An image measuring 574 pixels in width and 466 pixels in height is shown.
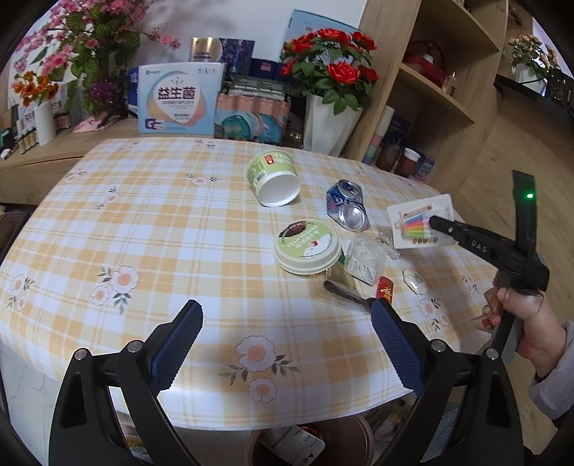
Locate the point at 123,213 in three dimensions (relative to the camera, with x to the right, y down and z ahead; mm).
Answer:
(-248, -38, 271)

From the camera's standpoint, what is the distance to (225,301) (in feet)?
0.740

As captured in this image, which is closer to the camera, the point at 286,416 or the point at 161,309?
the point at 286,416

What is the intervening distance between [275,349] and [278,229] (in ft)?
0.580

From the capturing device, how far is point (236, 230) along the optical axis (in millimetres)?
305

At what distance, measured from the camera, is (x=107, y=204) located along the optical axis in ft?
0.897

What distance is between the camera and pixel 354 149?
25.08 inches

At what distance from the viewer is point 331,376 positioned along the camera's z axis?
19.1 cm

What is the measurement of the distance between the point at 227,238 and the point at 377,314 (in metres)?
0.229

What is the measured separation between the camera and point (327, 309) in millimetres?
249

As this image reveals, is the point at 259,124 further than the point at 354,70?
Yes

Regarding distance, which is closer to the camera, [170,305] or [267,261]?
[170,305]

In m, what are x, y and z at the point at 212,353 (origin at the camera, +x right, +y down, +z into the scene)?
(-0.070, 0.110, 0.182)

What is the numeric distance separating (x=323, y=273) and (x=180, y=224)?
0.208 m

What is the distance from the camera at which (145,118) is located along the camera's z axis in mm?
520

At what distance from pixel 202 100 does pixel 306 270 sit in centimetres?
57.7

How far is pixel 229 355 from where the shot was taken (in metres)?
0.186

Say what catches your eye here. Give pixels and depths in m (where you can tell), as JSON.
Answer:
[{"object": "table", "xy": [143, 222], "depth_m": 0.271}, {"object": "dark spoon-like handle", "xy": [344, 292], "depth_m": 0.247}, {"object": "clear crinkled plastic tray", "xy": [363, 260]}]
